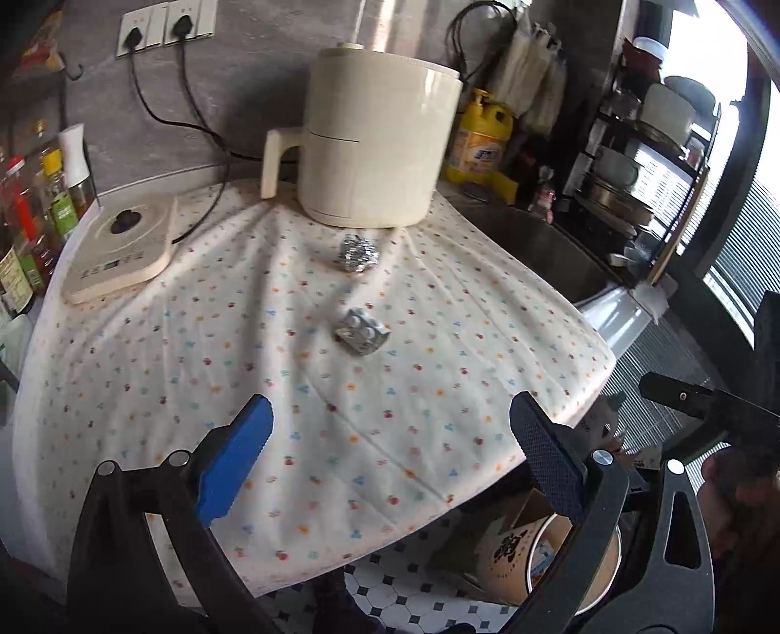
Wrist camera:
How much jaw opening does the empty pill blister pack require (millimetres)? -> 45 mm
What's the minimum gripper opening that fits around the crumpled foil ball (millimetres)? -> 45 mm
What distance separates the empty pill blister pack from the camera (millimetres)? -> 266 mm
The cream air fryer @ (376, 141) and the empty pill blister pack @ (362, 332): distance (millimetres)? -> 233 mm
Which of these is closer to the viewer: the crumpled foil ball or the dotted tablecloth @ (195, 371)? -> the dotted tablecloth
